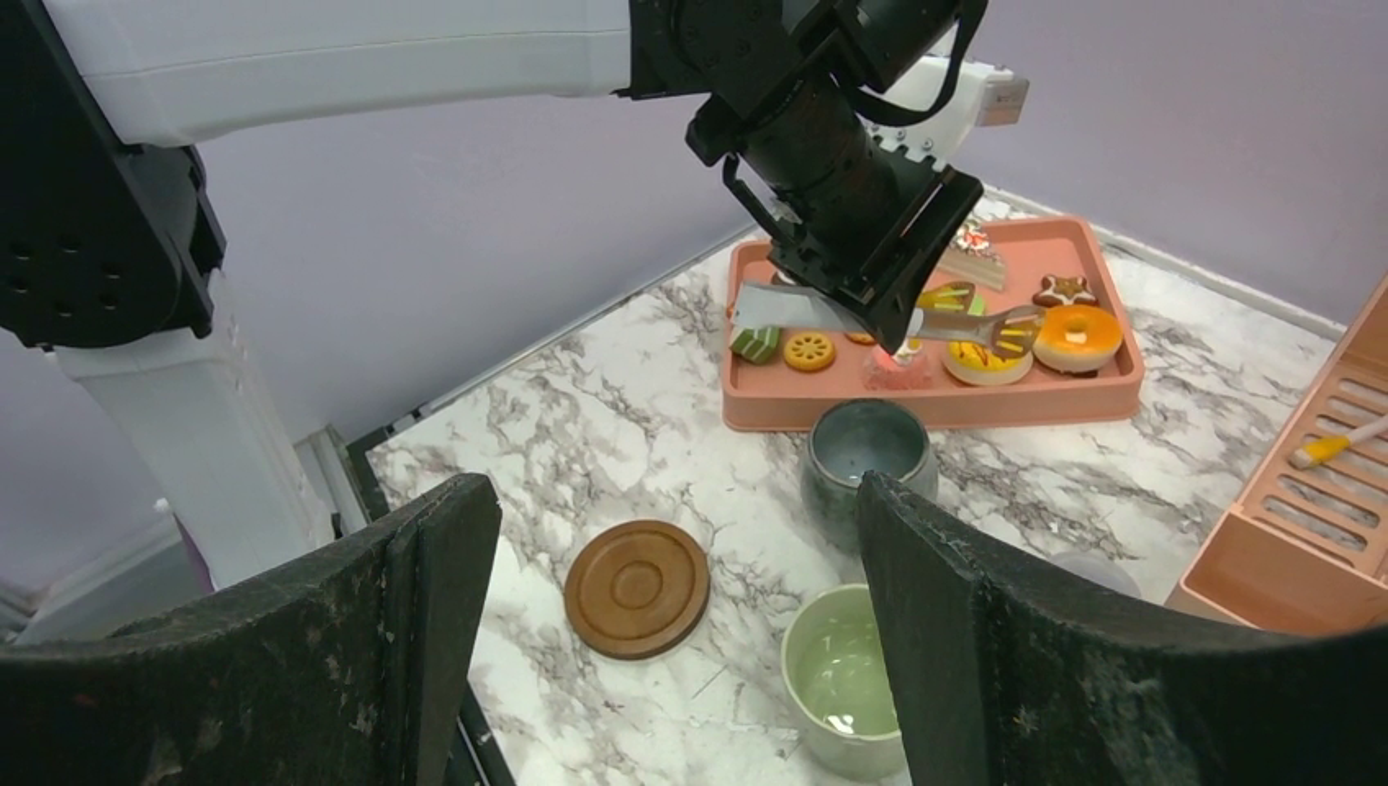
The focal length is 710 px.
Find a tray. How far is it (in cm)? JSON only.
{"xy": [778, 400], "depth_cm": 59.0}
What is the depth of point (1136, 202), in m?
0.676
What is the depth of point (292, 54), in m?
0.238
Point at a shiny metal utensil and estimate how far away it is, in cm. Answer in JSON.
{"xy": [788, 307], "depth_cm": 42.5}
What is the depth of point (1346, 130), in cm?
51.6
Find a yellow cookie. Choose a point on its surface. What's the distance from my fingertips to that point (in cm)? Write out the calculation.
Where the fingertips would meet: at (672, 488), depth ≈ 14.9 cm
Yellow cookie: at (807, 352), depth ≈ 62.9 cm
Ahead = object depth − fingertip depth = 62.9 − 14.9 = 48.0 cm
Right of the fingertips ≈ 10.3 cm
Down from the fingertips ≈ -5.9 cm
Straight-line distance = √(ahead² + right² + down²) = √(48.0² + 10.3² + (-5.9)²) = 49.4 cm
